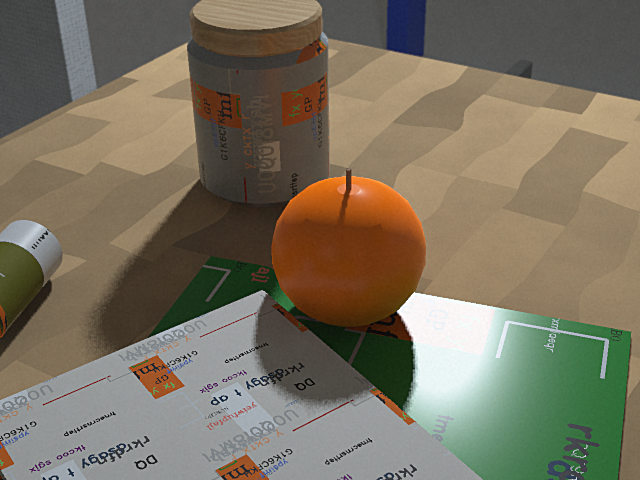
Prompt: In this picture, how far from the camera is the battery at pixel [24, 266]?
Response: Roughly 44.7 cm.

Prompt: What's the z-distance of the spot at [283, 13] from the camera?
Response: Roughly 50.3 cm.

Prompt: Compute the depth of the jar at pixel [259, 98] in camera coordinates.
Response: Roughly 49.8 cm.

Prompt: Nearer to camera: the spot at [255, 439], or the spot at [373, 352]?
Response: The spot at [255, 439].

Prompt: Give me the depth of the spot at [407, 431].
Response: Roughly 36.1 cm.

Prompt: which is nearer, the spot at [421, 467] or the spot at [385, 364]
Response: The spot at [421, 467].

Prompt: How far is the spot at [269, 103] from me, looking through this camera?
Response: Roughly 50.1 cm.

Prompt: Compute the norm of the vector from the spot at [269, 103] to the jar at pixel [259, 98].
Response: Roughly 0.6 cm.

